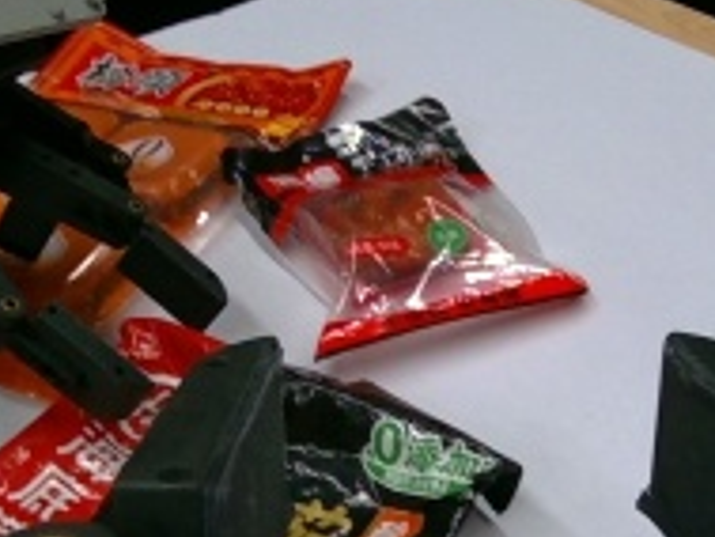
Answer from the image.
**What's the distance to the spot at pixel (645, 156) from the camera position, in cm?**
about 39.4 cm

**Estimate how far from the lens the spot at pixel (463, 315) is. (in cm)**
about 30.4 cm

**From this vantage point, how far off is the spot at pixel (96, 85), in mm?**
about 497 mm

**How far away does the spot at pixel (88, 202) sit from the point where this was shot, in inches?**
about 11.4 in

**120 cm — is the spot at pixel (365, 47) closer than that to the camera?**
yes

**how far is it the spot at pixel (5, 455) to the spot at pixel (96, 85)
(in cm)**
about 29.4 cm

